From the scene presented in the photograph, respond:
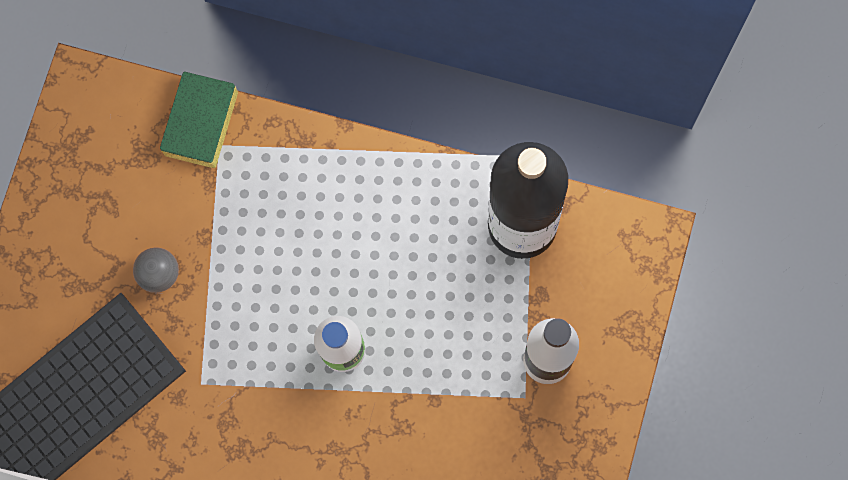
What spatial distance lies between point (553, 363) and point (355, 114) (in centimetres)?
102.3

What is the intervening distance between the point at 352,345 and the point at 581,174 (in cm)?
92.5

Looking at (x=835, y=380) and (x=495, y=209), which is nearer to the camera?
(x=495, y=209)

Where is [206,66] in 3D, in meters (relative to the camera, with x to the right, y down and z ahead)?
(-0.380, -0.303, 2.756)

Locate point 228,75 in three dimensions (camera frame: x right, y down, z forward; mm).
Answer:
(-341, -287, 2751)

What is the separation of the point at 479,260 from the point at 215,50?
37.48 inches

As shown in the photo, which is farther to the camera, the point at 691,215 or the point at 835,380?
the point at 835,380

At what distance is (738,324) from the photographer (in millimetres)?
2635

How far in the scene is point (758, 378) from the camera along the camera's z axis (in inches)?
102.97

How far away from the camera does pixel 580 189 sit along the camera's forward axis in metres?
2.011

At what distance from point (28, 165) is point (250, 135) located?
0.949 ft

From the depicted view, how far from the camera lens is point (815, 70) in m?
2.724

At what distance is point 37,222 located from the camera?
2.021 meters

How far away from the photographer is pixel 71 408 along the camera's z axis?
6.406ft

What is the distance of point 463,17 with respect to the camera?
8.158ft

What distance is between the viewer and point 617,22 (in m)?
2.322

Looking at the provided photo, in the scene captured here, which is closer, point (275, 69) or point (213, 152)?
point (213, 152)

